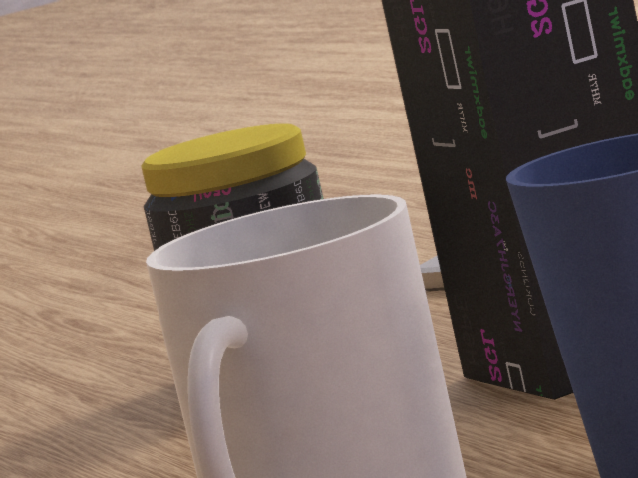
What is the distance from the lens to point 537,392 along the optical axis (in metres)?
1.021

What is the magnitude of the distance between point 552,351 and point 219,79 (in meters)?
1.330

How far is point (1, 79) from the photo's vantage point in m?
2.753

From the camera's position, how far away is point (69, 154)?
2.038m

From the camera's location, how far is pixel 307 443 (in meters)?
0.832

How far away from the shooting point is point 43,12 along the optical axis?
353.2 cm

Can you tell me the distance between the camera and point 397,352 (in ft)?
2.755

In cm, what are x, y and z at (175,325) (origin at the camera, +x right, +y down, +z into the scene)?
(-4.7, 2.9, 84.6)

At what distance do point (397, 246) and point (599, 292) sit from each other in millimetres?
68

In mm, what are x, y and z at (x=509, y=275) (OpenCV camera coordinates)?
(76, 14, 1014)

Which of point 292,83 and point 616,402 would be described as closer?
point 616,402

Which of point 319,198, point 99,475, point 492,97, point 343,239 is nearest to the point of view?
point 343,239

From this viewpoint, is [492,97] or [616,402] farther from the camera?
[492,97]

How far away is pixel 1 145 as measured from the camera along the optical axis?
2.190 meters

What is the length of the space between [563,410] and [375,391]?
178 millimetres

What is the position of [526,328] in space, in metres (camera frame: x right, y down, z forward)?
(0.082, 0.035, 1.014)

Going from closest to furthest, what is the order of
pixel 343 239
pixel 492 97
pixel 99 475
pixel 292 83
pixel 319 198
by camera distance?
pixel 343 239, pixel 492 97, pixel 99 475, pixel 319 198, pixel 292 83

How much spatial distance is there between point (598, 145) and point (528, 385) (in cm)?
15.9

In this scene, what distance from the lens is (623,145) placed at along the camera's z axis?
2.939 feet

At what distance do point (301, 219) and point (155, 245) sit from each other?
0.792 feet

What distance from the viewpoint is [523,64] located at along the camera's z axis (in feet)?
3.260

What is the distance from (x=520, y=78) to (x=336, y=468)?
0.732 ft

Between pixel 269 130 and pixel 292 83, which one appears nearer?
pixel 269 130
